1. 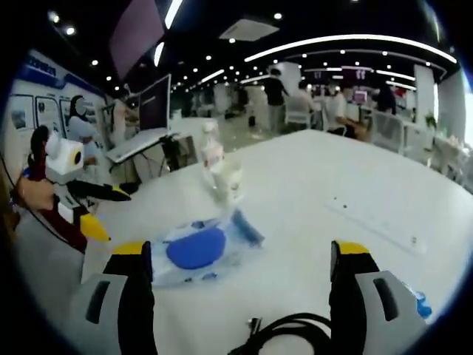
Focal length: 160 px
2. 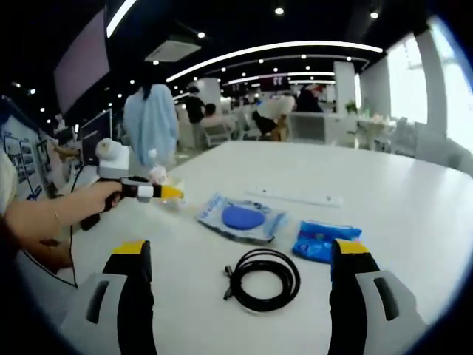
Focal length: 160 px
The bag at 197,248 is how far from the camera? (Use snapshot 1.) 232mm
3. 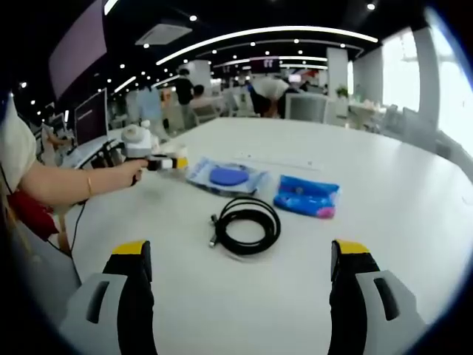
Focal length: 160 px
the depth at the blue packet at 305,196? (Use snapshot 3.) 296mm
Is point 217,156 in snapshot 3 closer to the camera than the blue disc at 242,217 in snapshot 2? No
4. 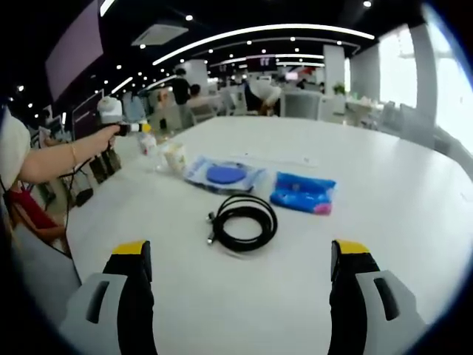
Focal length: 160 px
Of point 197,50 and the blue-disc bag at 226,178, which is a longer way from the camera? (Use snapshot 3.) Point 197,50
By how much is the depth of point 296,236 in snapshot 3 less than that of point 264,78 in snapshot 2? 2401mm
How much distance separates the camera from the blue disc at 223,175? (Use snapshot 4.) 397mm
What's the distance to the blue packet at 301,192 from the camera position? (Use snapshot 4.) 305mm
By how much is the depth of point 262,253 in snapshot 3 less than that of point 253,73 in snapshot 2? 4742mm
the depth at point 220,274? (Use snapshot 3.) 193mm
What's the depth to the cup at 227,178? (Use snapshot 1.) 320mm
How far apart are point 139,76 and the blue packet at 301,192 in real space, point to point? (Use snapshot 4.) 6254mm
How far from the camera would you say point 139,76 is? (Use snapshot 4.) 3941mm
